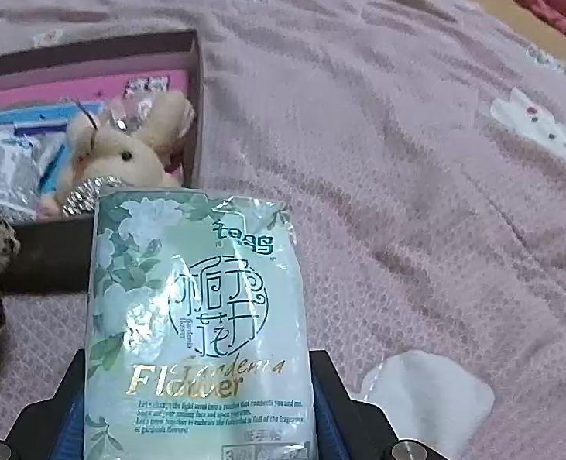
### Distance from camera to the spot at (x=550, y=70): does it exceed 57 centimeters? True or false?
false

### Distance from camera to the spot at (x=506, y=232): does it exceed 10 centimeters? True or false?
true

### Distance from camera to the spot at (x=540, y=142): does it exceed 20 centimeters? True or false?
true

